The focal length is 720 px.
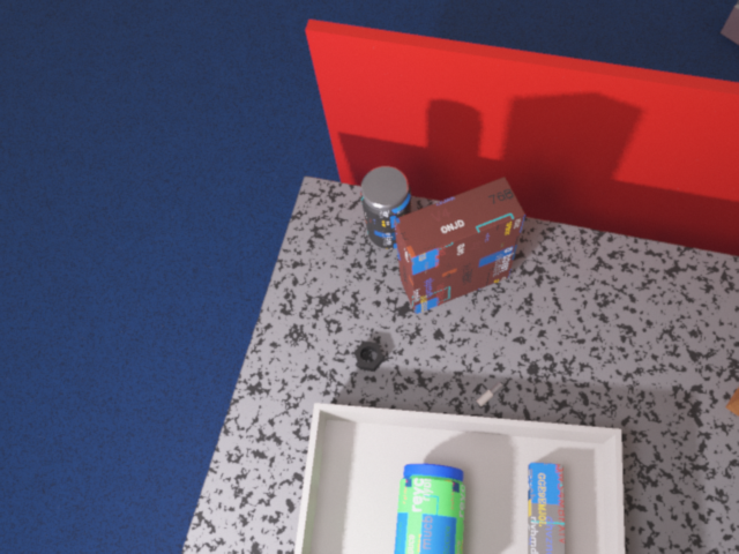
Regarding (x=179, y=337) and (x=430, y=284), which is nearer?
(x=430, y=284)

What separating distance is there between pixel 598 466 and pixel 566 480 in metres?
0.048

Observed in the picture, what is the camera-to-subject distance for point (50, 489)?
177.6 cm

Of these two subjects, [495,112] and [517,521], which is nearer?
[517,521]

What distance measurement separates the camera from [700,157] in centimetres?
112.5

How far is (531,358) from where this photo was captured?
104.8 centimetres

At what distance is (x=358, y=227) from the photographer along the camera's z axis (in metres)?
1.150

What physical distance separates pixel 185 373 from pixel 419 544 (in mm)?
1120

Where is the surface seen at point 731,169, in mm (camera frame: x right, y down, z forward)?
(567, -169, 1132)

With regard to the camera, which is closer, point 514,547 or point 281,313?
point 514,547

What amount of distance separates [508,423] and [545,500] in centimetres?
10.9

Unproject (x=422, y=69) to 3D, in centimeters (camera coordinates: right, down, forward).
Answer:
(8.0, -31.5, 109.9)

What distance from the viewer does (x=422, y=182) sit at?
142.0 centimetres

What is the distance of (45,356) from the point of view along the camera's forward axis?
191.2cm

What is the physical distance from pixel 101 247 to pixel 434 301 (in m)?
1.282

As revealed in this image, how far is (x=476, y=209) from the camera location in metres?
0.911

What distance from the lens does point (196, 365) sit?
6.128ft
